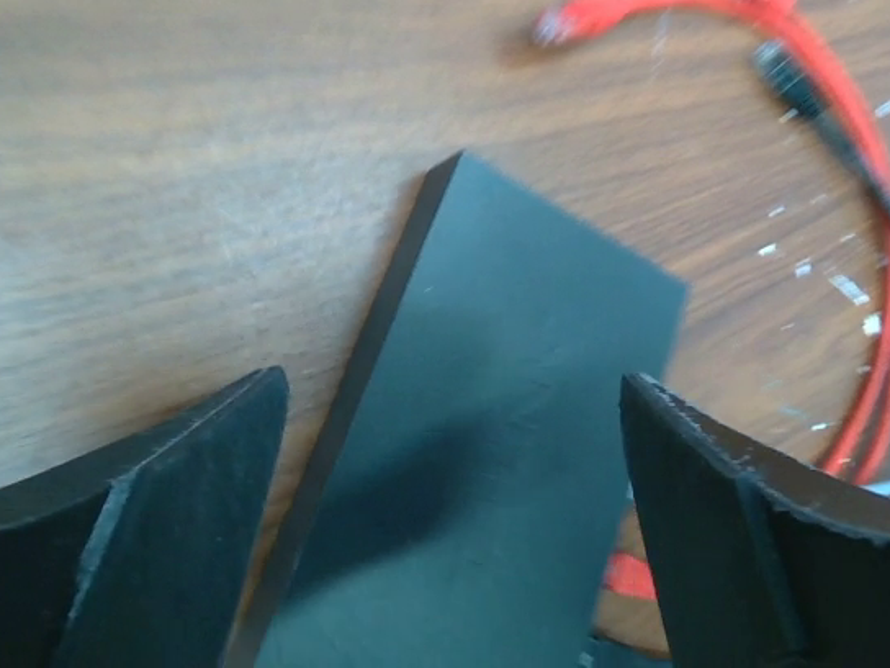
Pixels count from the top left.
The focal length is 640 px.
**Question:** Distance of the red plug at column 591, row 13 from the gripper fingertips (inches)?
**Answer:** The red plug at column 591, row 13 is 5.8 inches away.

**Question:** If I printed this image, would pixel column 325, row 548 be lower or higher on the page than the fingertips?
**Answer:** In the image, pixel column 325, row 548 appears lower than the fingertips.

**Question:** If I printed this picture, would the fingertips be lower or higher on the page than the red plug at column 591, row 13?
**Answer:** The fingertips are lower in the picture.

